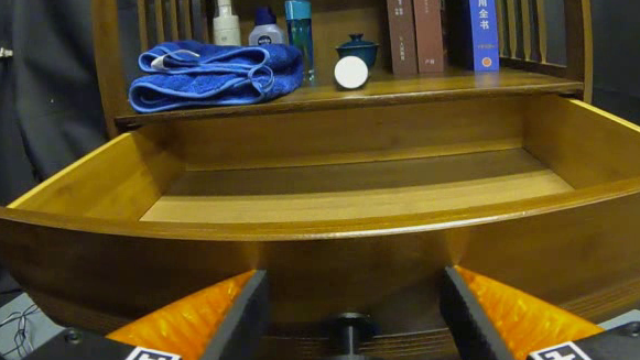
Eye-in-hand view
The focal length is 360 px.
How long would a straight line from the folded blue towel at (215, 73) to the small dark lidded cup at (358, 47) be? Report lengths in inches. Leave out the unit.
10.0
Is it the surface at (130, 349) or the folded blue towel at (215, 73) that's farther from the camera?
folded blue towel at (215, 73)
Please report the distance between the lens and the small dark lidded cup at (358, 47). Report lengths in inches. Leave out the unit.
20.0
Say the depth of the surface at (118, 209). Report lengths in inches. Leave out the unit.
13.3
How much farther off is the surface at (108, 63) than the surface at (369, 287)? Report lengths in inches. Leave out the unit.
7.3
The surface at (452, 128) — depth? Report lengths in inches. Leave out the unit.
17.1
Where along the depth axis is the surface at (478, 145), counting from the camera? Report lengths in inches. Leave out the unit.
17.5
